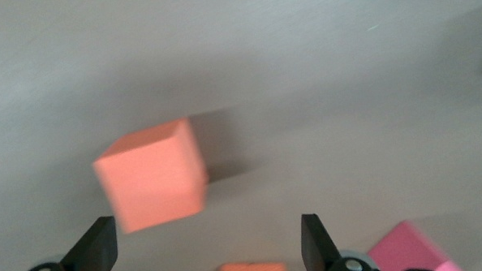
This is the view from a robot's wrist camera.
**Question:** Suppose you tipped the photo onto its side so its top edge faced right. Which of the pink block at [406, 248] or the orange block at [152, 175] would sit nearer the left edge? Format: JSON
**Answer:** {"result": "the pink block"}

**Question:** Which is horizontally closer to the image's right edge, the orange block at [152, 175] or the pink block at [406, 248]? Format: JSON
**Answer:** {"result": "the pink block"}

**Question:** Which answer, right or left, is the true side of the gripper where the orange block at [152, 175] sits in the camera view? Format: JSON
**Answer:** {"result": "left"}

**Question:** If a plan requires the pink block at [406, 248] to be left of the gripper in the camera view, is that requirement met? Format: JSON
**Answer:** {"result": "no"}

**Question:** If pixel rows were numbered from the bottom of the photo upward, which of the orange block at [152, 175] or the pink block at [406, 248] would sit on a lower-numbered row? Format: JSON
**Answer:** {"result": "the pink block"}

